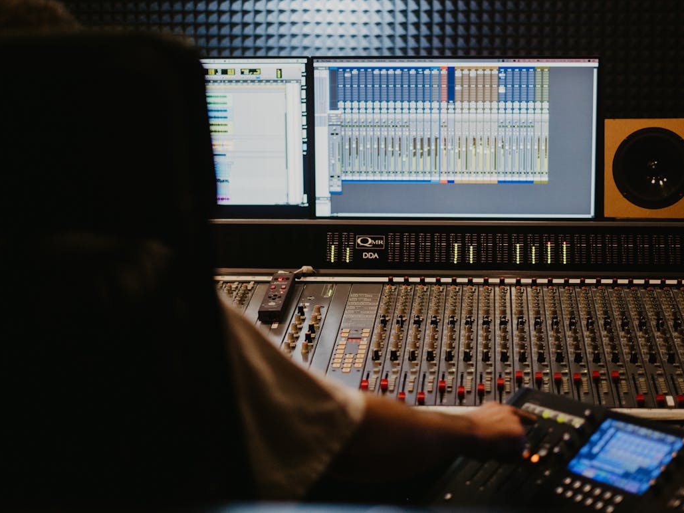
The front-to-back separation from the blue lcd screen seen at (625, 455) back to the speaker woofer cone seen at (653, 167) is 0.7 metres.
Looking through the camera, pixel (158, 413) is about 1.2 metres away.
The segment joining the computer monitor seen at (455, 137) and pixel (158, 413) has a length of 1.2 metres.
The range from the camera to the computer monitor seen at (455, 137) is 2.2 metres.
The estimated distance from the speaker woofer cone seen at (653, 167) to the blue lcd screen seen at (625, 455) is 0.8 metres.
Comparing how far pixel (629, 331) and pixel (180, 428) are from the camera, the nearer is pixel (180, 428).
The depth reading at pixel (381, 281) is 2.1 metres.
